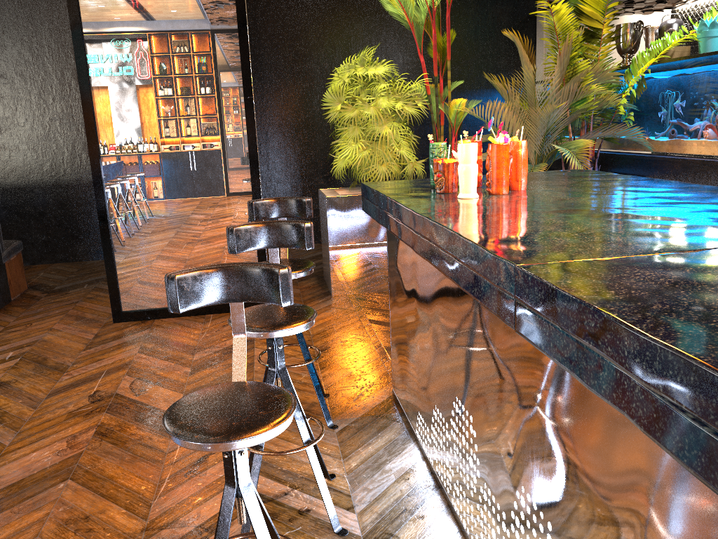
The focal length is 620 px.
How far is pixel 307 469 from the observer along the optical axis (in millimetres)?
2721

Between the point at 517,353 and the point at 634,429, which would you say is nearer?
the point at 634,429

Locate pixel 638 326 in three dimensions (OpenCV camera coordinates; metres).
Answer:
(0.39, 0.08, 0.88)

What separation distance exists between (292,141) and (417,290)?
5313mm

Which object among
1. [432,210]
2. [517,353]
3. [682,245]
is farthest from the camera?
[432,210]

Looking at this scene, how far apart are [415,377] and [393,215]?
0.81 m

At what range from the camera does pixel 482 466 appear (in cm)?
196

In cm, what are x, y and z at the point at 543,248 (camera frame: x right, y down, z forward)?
(42, -5, 143)

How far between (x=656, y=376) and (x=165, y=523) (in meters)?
2.11

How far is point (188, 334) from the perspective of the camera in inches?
182

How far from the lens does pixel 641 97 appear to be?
5.72 meters

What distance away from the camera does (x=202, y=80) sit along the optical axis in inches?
185

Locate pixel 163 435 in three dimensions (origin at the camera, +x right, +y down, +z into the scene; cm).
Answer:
(-97, 82, 309)

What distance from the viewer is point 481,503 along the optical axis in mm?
2009

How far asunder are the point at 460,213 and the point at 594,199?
0.52 meters

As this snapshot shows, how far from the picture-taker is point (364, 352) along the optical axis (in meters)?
4.07

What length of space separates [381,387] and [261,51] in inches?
202

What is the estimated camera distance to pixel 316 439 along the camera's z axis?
229cm

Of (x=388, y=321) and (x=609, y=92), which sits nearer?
(x=388, y=321)

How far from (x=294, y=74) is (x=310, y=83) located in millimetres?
209

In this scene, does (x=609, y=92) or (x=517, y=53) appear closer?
(x=609, y=92)

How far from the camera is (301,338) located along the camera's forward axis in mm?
3097

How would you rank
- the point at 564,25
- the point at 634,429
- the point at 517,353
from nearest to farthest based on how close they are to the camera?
the point at 634,429
the point at 517,353
the point at 564,25
